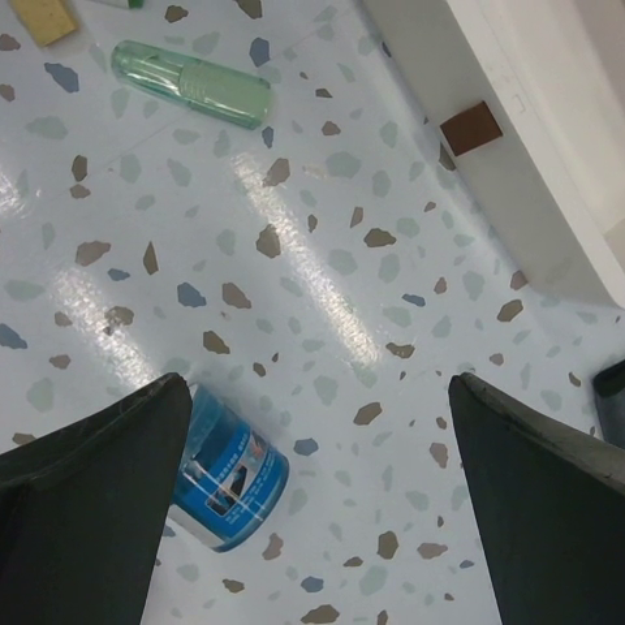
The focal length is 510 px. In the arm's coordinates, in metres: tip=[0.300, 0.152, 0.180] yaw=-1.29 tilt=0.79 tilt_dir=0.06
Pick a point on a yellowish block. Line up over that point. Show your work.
Yellowish block: at (50, 26)
Spot straight below the gripper: (261, 318)
Error right in the picture ≈ -0.107 m
Error up in the picture ≈ 0.154 m
Picture right, in the arm's axes = (cos(yaw), sin(yaw)) = (cos(-1.29), sin(-1.29)) = (0.277, -0.961)
Picture up, in the arm's axes = (-sin(yaw), cos(yaw)) = (0.961, 0.277)
Move = error right × picture right + error up × picture up = -0.107 × (0.277, -0.961) + 0.154 × (0.961, 0.277) = (0.118, 0.145) m
Goal = tip + move = (0.300, 0.152) + (0.118, 0.145) = (0.418, 0.297) m
Distance to move = √(0.118² + 0.145²) = 0.187 m
Lined up before the move (within 0.02 m)? 0.187 ≥ 0.02, so no
